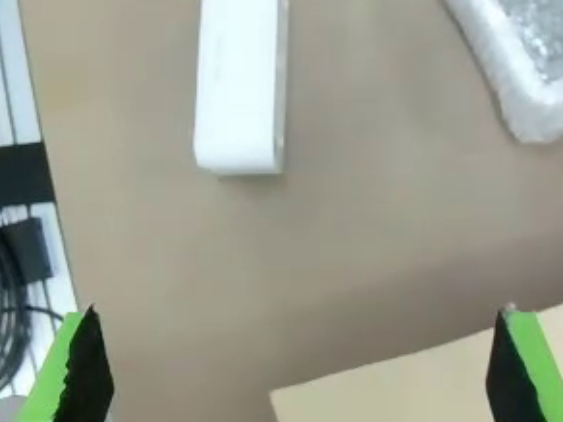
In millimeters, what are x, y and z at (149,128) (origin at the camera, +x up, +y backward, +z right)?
(58, -485, -93)

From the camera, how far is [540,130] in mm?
412

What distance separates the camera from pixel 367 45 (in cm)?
46.8

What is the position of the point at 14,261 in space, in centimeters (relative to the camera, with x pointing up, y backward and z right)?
(-5.2, -63.1, -25.2)

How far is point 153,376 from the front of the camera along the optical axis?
1.556 feet

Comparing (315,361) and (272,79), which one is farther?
(315,361)

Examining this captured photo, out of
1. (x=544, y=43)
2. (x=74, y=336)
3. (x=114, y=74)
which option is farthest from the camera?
(x=114, y=74)

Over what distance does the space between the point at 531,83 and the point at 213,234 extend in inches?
9.06

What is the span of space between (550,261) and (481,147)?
90mm

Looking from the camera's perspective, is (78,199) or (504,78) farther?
(78,199)

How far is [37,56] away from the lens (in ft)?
1.639

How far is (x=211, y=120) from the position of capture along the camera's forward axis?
0.406 meters

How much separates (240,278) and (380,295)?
3.72 inches

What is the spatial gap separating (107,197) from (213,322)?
0.380 feet

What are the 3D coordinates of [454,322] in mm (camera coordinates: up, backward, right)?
(-75, -451, 114)

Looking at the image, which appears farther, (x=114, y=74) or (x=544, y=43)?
(x=114, y=74)

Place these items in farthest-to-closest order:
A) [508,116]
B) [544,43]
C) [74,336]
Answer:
[508,116], [544,43], [74,336]

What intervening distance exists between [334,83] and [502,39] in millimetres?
120

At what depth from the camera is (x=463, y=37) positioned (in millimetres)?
460

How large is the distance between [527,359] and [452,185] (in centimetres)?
34.8

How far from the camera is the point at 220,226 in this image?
1.556 ft

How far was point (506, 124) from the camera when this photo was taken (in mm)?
453

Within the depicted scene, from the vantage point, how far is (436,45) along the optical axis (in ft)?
1.517
